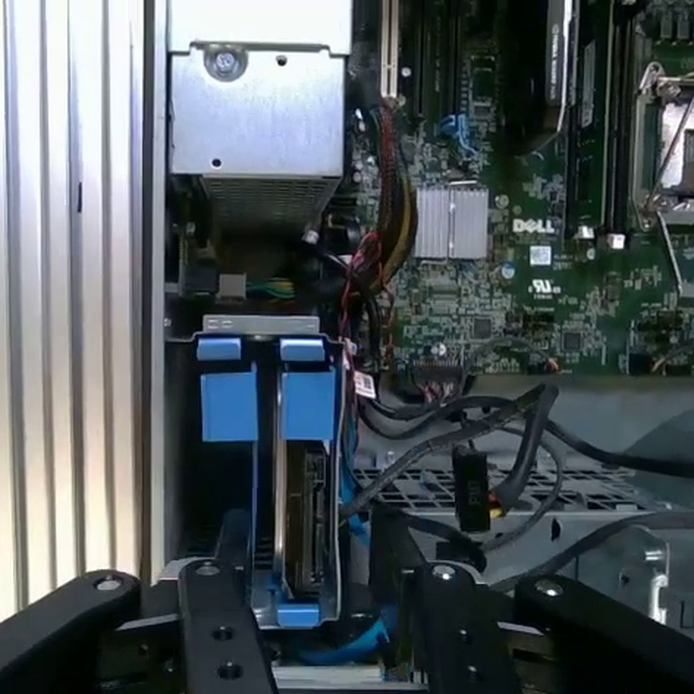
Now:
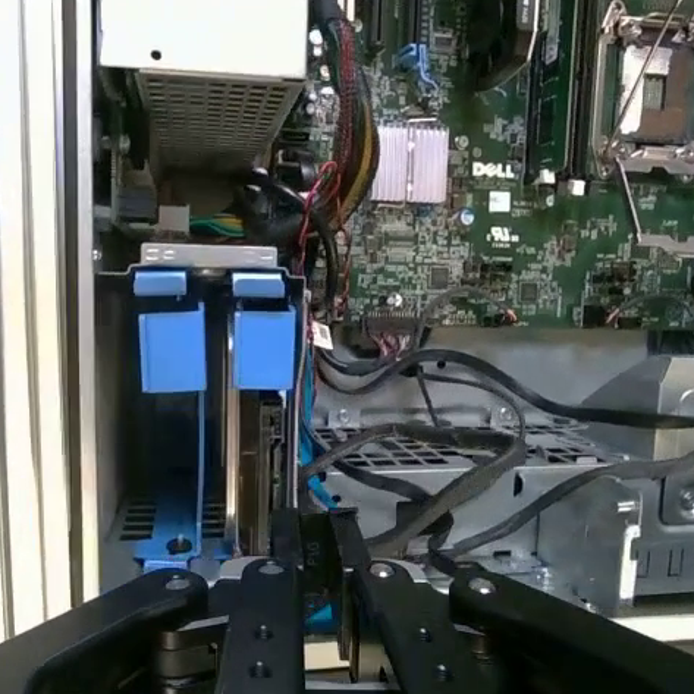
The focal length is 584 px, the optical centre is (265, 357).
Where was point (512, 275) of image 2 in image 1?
[555, 324]
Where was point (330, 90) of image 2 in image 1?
[374, 161]
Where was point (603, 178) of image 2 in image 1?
[646, 230]
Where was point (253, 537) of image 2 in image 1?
[298, 571]
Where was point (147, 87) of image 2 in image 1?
[209, 184]
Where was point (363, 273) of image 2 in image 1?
[408, 324]
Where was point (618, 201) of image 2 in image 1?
[660, 253]
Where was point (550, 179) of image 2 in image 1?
[590, 234]
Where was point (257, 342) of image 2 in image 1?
[302, 399]
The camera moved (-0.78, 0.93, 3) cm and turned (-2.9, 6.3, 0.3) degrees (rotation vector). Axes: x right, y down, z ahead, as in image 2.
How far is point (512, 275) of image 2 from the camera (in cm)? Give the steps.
Match in image 1: (555, 324)
Lens distortion: small
Without the rotation = (555, 324) rotated by (2.9, -6.3, -0.3) degrees = (480, 295)
Disparity in x = 480 - 512 = -32 px
Pixels from centre = 480 - 265 = 215 px
Depth = (focal length * move right - pixels from centre * move ahead) / disparity = (584 * (-0.78) - 215 * 3) / (-32) = (-455.52 - 645) / (-32) = -1100.52 / (-32) = 34.4 cm
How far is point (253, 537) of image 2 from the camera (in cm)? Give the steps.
Match in image 1: (298, 571)
Lens distortion: small
Without the rotation = (298, 571) rotated by (2.9, -6.3, -0.3) degrees = (235, 538)
Disparity in x = 235 - 253 = -18 px
Pixels from centre = 235 - 265 = -30 px
Depth = (focal length * move right - pixels from centre * move ahead) / disparity = (584 * (-0.78) - (-30) * 3) / (-18) = (-455.52 - (-90)) / (-18) = -365.52 / (-18) = 20.3 cm
